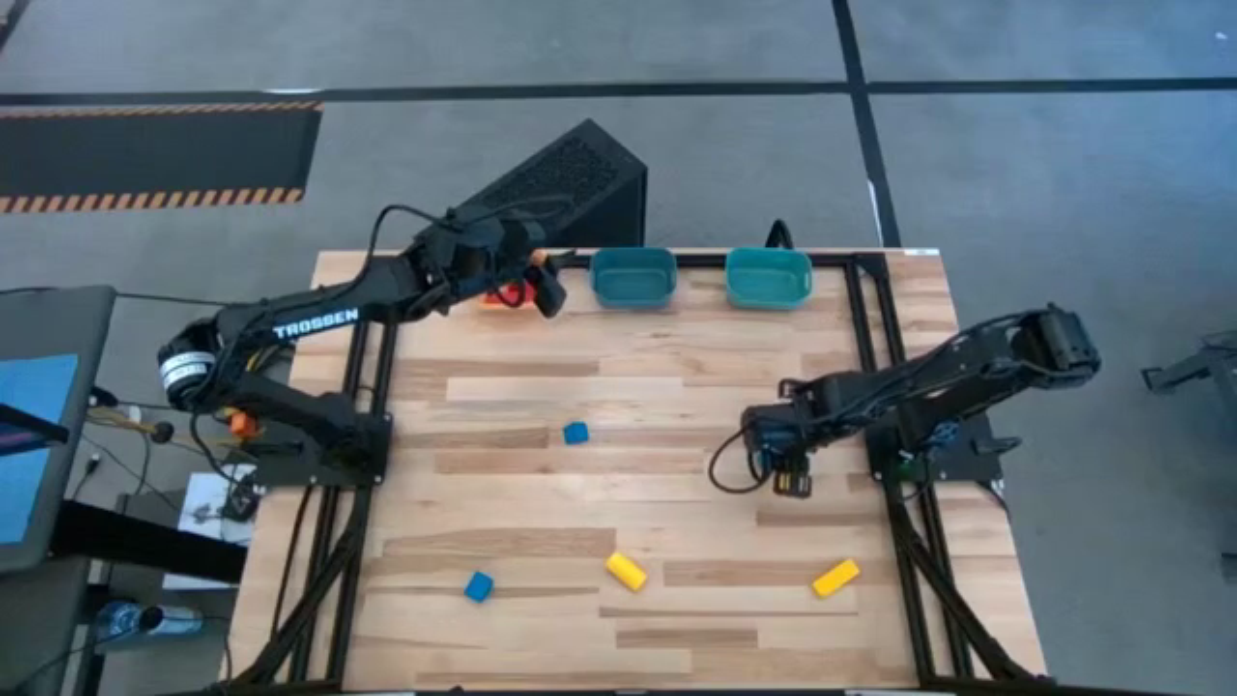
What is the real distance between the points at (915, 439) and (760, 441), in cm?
24.7
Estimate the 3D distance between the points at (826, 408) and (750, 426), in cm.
10.7
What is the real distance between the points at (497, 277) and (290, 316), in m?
0.247
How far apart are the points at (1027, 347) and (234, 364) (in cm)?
89.5
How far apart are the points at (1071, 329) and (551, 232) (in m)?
0.655
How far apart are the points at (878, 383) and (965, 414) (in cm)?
18.7
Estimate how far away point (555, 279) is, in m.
0.823
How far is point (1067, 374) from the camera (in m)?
0.666
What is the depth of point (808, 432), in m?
0.808
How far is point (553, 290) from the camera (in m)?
0.815
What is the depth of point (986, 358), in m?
0.677
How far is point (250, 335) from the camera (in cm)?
65.5
